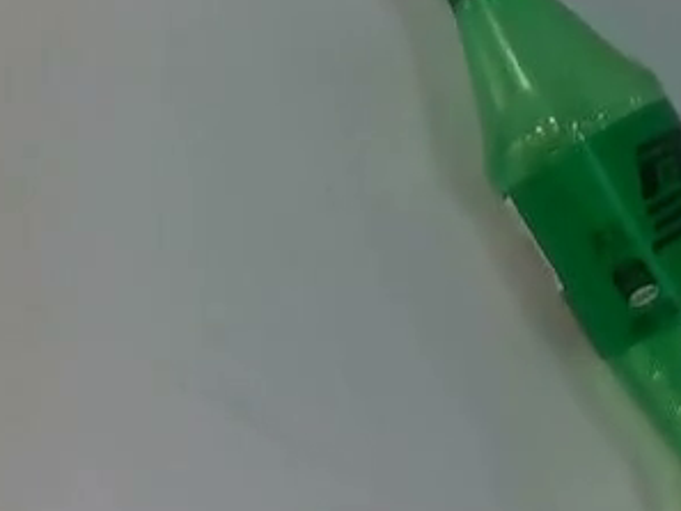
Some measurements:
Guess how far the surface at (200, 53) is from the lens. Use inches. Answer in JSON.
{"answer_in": 17.3}
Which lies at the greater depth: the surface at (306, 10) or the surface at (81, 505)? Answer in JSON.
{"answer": "surface at (306, 10)"}
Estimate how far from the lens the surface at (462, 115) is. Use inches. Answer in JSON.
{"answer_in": 18.1}
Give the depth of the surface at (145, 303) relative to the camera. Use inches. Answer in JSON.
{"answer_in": 16.3}
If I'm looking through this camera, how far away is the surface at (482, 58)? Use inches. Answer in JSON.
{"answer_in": 17.0}
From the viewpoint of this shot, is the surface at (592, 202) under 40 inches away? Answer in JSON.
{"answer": true}
